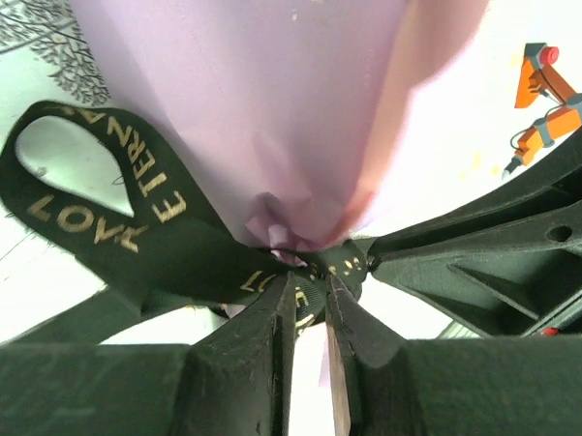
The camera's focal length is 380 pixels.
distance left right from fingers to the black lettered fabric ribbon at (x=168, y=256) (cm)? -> 5 cm to the left
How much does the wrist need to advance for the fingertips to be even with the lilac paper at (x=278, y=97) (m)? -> 0.04 m
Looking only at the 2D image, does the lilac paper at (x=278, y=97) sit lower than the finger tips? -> no
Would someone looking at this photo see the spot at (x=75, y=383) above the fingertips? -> no
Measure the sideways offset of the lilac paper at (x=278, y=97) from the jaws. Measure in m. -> 0.01 m to the left
